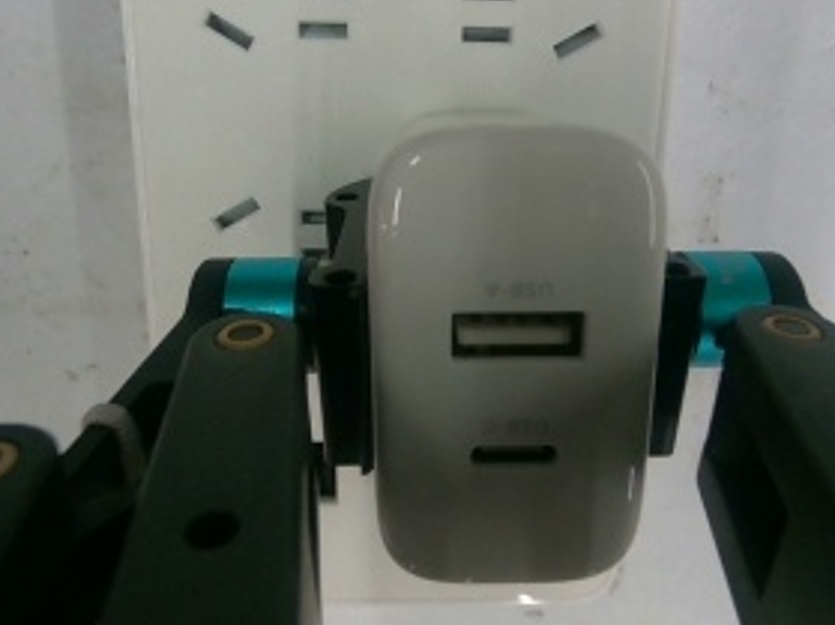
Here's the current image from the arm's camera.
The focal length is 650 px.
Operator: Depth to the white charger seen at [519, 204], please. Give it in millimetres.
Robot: About 77 mm.
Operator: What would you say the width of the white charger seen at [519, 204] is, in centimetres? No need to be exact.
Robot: About 4 cm.
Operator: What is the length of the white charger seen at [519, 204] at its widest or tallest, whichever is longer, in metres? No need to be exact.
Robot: About 0.06 m.
